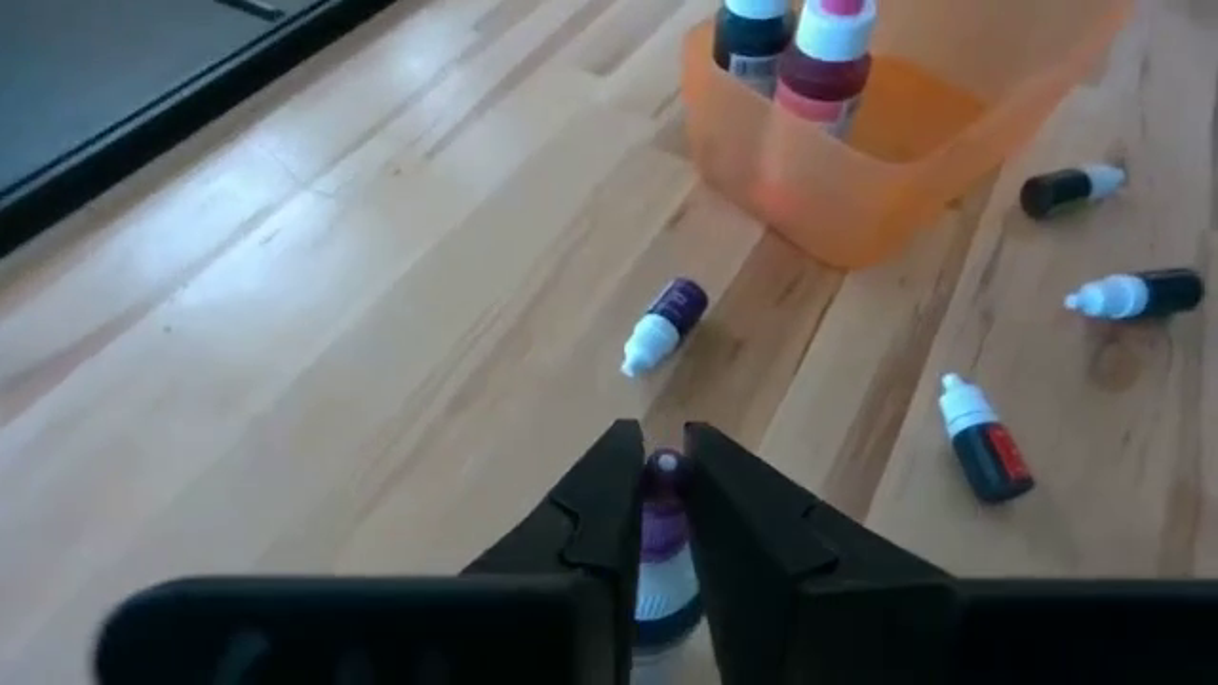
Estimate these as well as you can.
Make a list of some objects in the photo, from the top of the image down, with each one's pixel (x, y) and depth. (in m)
1. dark red bottle: [823, 77]; 0.239 m
2. orange plastic container: [954, 86]; 0.355 m
3. black bottle white cap: [1041, 195]; 0.289 m
4. small dropper bottle: [1148, 293]; 0.252 m
5. black bottle white cap: [963, 406]; 0.226 m
6. small dropper bottle: [994, 467]; 0.211 m

